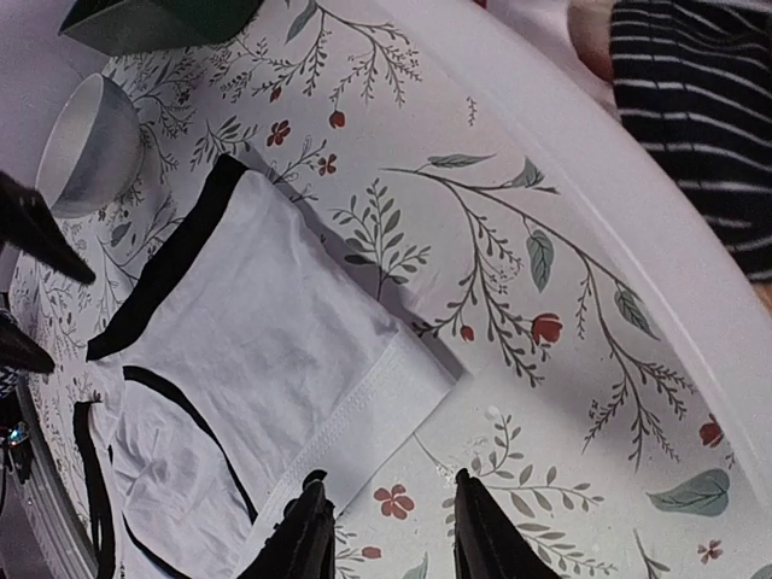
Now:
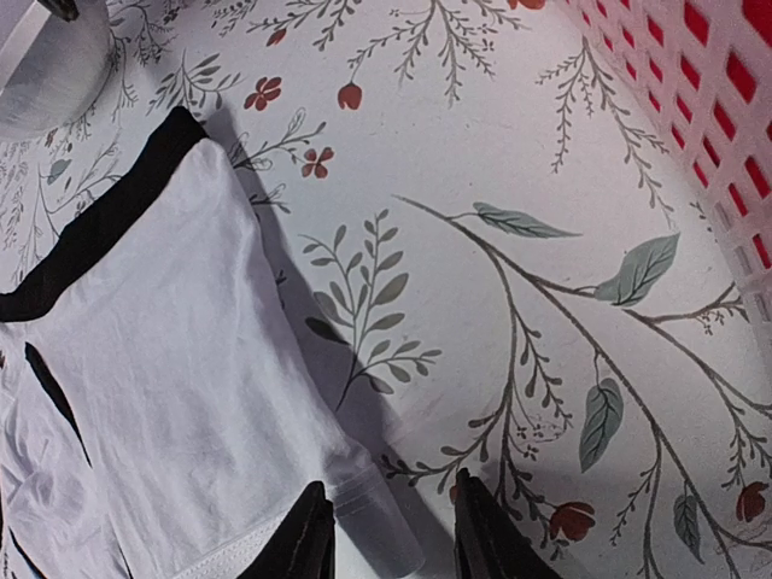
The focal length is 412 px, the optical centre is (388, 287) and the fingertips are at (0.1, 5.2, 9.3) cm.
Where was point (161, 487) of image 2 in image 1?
[264, 405]
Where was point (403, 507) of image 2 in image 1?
[434, 353]
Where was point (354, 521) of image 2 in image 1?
[403, 369]
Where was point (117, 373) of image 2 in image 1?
[215, 344]
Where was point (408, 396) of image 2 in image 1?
[418, 279]
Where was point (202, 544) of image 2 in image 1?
[301, 437]
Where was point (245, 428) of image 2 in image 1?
[319, 330]
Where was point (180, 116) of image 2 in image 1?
[225, 160]
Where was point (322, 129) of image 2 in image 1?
[325, 144]
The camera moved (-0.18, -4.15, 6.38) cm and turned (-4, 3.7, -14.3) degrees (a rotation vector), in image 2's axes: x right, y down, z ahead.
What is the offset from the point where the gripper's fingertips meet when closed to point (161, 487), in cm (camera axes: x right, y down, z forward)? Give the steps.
Same point in image 1: (264, 405)
Lens distortion: too large to triangulate
Depth ≈ 11.3 cm
Right of the camera ≈ -7.7 cm
Down from the camera ≈ 6.8 cm
From the fingertips = (right, down, depth) − fingertips = (-7.7, 6.8, 11.3) − (0.1, 5.2, 9.3) = (-7.8, 1.6, 2.0) cm
If I closed now, would that point be between the fingertips? no
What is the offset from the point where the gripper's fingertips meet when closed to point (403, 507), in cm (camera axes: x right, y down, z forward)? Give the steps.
Same point in image 1: (434, 353)
Lens distortion: too large to triangulate
Depth ≈ 10.0 cm
Right of the camera ≈ 0.4 cm
Down from the camera ≈ 5.9 cm
From the fingertips = (right, down, depth) − fingertips = (0.4, 5.9, 10.0) − (0.1, 5.2, 9.3) = (0.3, 0.7, 0.7) cm
If I closed now, would that point be between the fingertips? yes
